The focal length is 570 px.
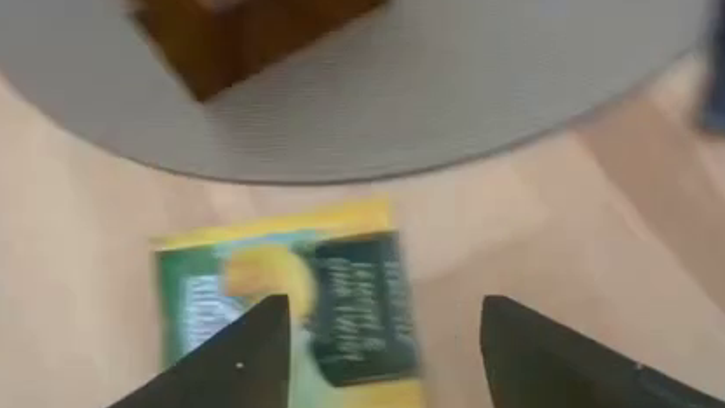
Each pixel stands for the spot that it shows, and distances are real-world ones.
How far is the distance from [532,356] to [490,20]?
14.0cm

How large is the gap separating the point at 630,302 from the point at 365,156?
0.291ft

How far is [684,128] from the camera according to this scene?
0.569ft

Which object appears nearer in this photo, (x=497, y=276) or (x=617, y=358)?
(x=617, y=358)

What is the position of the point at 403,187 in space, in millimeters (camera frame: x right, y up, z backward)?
(13, 5, -179)

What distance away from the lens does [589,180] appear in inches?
6.77

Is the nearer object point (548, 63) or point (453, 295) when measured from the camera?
point (453, 295)

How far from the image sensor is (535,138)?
0.178 meters

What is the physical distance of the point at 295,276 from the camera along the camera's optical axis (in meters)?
0.171

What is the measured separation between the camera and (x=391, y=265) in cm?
17.0

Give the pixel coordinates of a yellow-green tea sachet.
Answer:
(300, 325)

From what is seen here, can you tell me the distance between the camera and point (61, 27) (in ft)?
0.725

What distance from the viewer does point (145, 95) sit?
0.204m

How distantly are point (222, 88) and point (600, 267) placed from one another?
13.5 cm

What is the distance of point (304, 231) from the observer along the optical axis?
6.94 inches

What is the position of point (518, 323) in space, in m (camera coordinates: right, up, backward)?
(0.025, -0.019, -0.092)

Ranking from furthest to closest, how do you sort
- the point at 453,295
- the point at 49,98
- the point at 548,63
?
the point at 49,98
the point at 548,63
the point at 453,295

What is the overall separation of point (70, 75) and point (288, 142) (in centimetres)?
9.4
